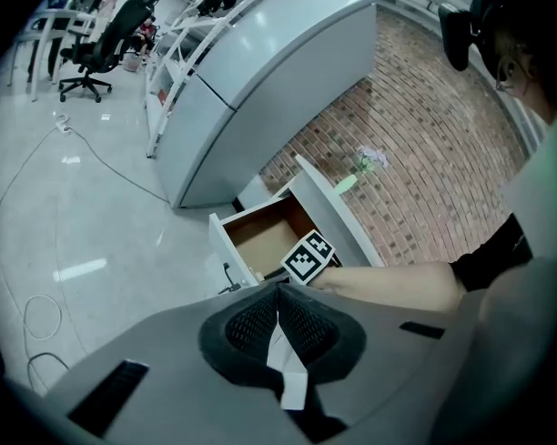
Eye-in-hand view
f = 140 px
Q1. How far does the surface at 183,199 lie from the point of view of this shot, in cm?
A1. 76.8

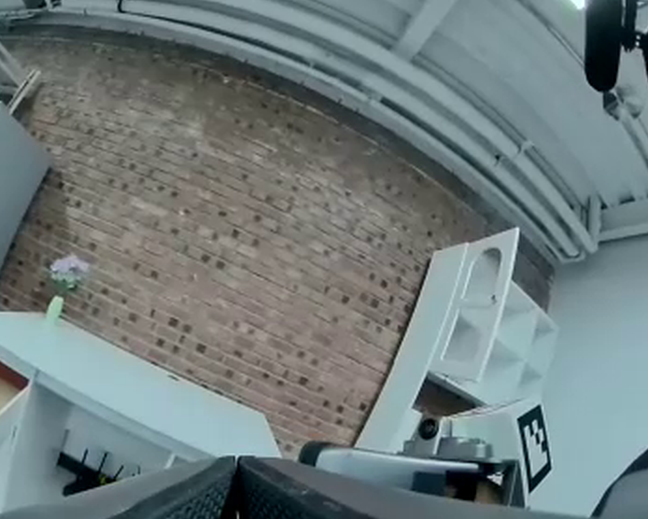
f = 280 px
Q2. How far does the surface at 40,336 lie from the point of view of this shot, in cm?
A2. 70.1

